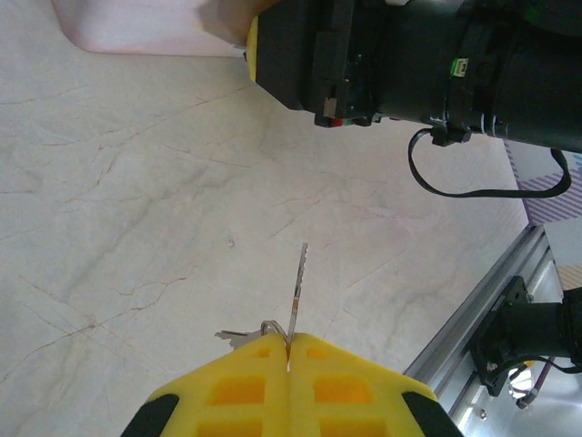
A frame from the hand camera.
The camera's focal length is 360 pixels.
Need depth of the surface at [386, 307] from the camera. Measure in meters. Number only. 0.312
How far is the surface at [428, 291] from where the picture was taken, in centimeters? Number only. 36.3
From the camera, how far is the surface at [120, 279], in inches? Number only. 7.0
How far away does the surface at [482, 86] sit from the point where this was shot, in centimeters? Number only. 14.1
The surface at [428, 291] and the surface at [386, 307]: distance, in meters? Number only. 0.078
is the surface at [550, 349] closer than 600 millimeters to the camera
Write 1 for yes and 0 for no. 1
